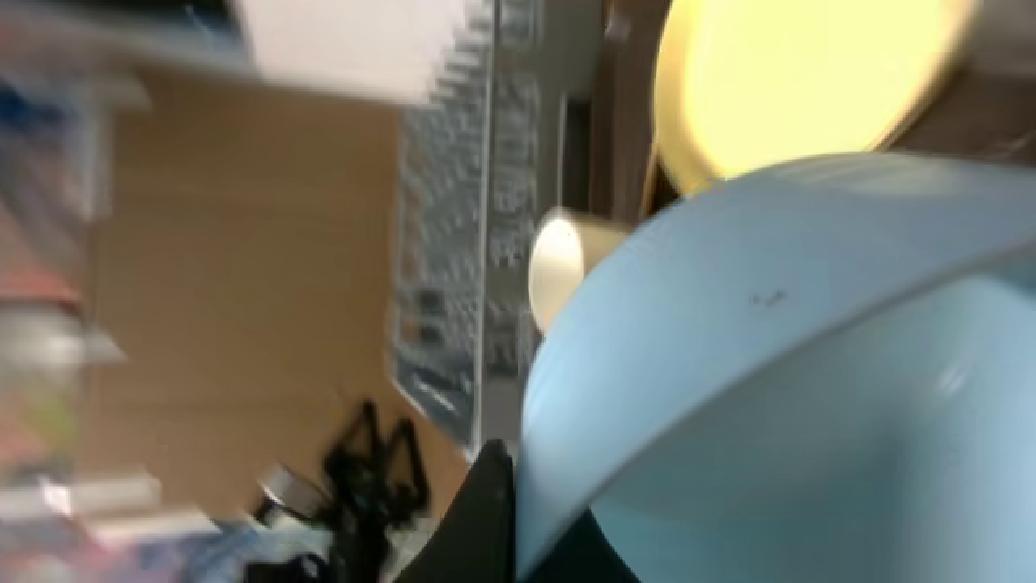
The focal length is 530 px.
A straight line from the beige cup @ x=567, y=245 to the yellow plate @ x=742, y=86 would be 13.4 centimetres long.
